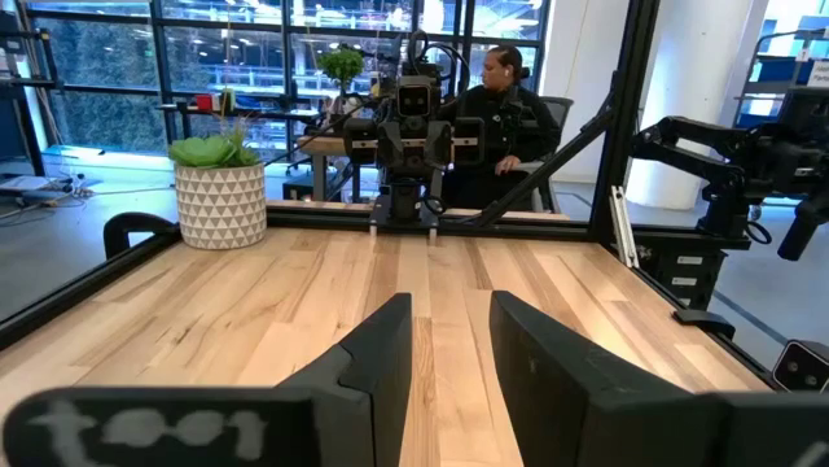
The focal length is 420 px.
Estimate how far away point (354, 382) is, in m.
0.06
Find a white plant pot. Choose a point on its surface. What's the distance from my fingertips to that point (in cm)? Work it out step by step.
Where the fingertips would meet: pixel (456, 311), depth ≈ 11.0 cm
White plant pot: pixel (220, 193), depth ≈ 62.7 cm
Ahead = object depth − fingertip depth = 62.7 − 11.0 = 51.7 cm
Right of the fingertips ≈ -30.4 cm
Down from the fingertips ≈ -8.5 cm
Distance = √(ahead² + right² + down²) = √(51.7² + (-30.4)² + (-8.5)²) = 60.6 cm
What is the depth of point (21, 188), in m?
3.30
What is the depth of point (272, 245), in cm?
68.0
